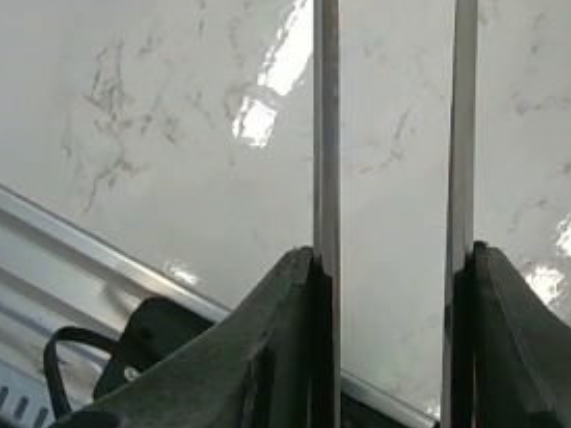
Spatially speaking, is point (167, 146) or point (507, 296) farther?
point (167, 146)

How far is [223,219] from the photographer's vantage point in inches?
14.33

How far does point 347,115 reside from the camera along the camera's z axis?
1.077ft

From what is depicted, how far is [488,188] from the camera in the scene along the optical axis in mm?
327

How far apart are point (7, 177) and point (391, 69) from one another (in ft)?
0.594

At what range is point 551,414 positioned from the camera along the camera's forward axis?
74 millimetres

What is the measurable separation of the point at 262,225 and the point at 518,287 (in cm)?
24.7

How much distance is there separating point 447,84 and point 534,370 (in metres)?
0.237

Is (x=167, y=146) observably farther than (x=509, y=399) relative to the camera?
Yes

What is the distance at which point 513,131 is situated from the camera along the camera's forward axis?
12.36 inches

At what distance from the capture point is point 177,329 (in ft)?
1.260

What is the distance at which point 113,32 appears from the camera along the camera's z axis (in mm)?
339

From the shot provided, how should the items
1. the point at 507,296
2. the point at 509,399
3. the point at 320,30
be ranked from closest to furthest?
the point at 509,399
the point at 507,296
the point at 320,30

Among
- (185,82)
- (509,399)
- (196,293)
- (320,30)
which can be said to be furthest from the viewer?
(196,293)

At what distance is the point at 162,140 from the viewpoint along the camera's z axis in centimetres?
35.4

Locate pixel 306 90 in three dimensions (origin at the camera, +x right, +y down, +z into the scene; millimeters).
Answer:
(9, -50, 328)

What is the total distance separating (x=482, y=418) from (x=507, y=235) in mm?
232

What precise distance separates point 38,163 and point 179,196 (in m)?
0.065

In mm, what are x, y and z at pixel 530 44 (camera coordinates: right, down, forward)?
(93, -64, 298)

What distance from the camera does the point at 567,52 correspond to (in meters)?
0.296

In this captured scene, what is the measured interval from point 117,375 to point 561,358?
1.100 ft

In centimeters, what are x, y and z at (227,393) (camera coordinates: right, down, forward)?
(-0.6, 1.8, 8.6)

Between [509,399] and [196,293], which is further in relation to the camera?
[196,293]
